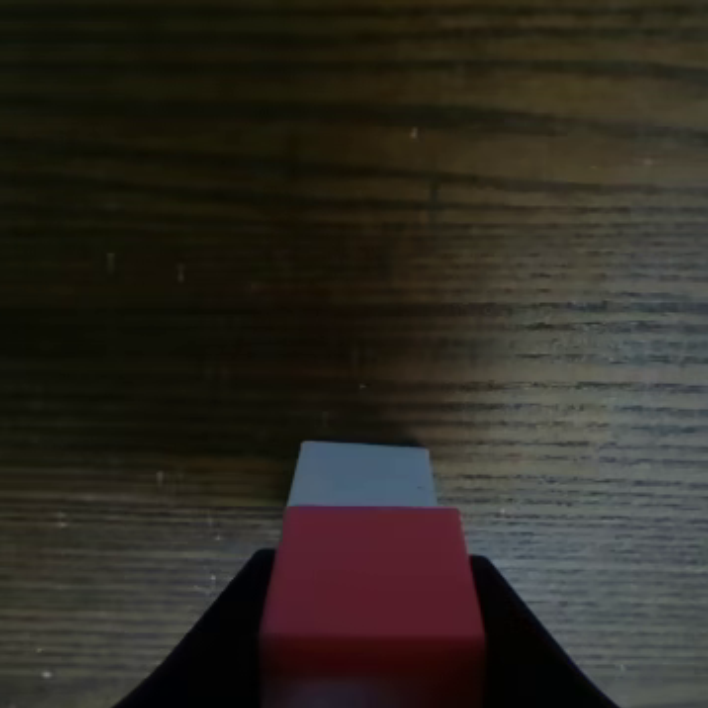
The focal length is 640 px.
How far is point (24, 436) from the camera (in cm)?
13.1
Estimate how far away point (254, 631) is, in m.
0.08
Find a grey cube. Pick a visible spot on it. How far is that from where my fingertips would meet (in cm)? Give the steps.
Where the fingertips would meet: at (365, 594), depth ~ 9.6 cm
Grey cube: at (362, 475), depth ~ 11.9 cm
Forward = object depth - fingertip depth = 11.9 - 9.6 = 2.3 cm
Right of the fingertips ~ 0.0 cm
Down from the fingertips ~ -1.4 cm
Straight-line distance = sqrt(forward**2 + right**2 + down**2) = sqrt(2.3**2 + 0.0**2 + (-1.4)**2) = 2.7 cm
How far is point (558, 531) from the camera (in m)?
0.14
